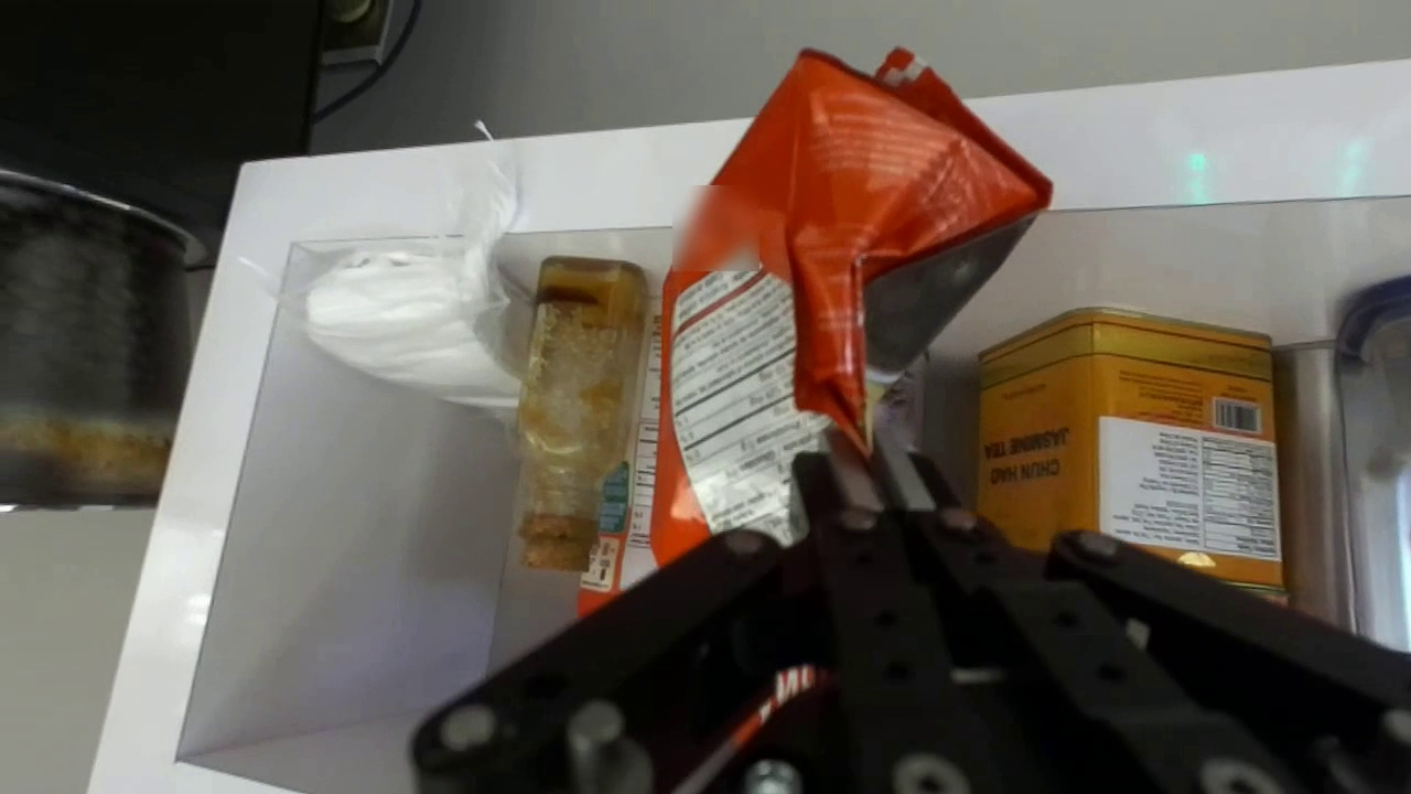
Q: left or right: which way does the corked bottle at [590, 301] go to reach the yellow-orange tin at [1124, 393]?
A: Right.
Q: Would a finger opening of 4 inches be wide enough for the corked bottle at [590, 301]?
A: Yes.
